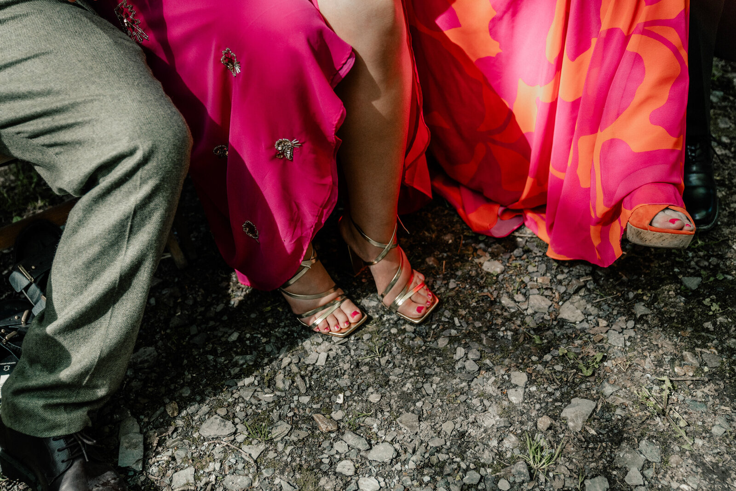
### How much distance separates the camera from the black leather boot at [700, 182]?
(A) 112.9 cm (B) 72.1 cm (C) 46.0 cm (D) 176.8 cm
A

